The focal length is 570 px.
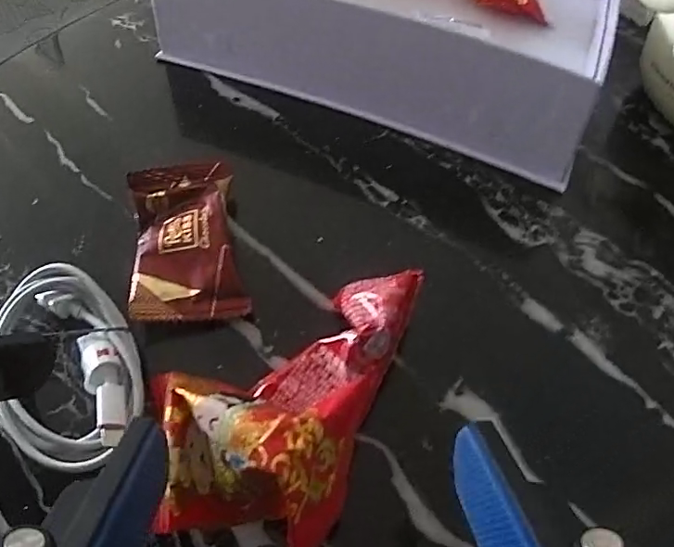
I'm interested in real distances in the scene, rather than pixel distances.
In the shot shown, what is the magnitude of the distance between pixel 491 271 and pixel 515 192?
46mm

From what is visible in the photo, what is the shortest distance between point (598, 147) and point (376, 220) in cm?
12.7

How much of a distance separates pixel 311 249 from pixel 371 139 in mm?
69

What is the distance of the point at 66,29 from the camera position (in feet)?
1.058

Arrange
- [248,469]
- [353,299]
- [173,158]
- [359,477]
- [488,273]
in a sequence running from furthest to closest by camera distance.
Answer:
1. [173,158]
2. [488,273]
3. [353,299]
4. [359,477]
5. [248,469]

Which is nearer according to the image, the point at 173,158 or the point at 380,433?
the point at 380,433

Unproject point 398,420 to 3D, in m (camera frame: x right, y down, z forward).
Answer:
(0.020, 0.047, 0.178)

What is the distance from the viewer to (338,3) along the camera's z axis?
0.726 ft

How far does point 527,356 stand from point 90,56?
11.30 inches

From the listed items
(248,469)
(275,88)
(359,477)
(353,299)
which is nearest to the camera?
(248,469)

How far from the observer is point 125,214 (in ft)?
0.742

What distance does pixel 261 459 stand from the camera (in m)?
0.133

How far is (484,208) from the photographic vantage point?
233 millimetres

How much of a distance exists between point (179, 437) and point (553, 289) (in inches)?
5.76

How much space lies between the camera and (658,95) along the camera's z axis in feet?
0.870

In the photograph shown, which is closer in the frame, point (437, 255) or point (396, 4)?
point (437, 255)

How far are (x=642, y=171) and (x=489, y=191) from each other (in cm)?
8.8

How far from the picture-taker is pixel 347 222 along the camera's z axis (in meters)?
0.225

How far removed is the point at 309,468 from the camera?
13.6 cm

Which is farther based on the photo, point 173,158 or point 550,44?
point 550,44

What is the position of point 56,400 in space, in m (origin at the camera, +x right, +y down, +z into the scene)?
(-0.097, 0.044, 0.176)

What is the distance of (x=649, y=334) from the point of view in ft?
0.651

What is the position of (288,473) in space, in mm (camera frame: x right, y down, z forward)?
(-11, 48, 132)
